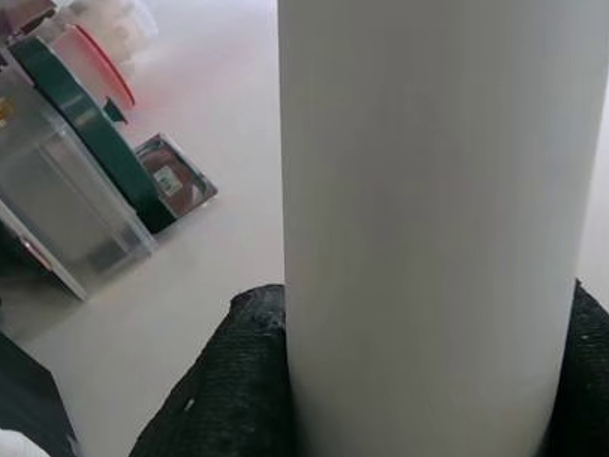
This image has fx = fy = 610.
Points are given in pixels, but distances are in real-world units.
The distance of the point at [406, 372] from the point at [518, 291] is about 1.4 centimeters.
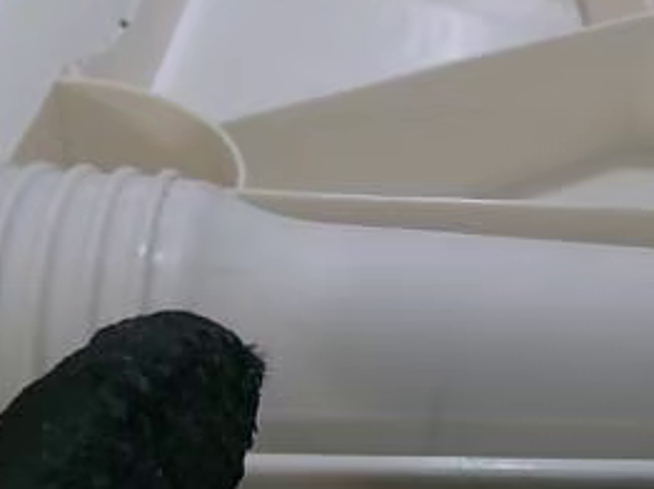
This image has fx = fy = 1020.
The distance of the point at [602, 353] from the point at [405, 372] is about 2.5 centimeters.
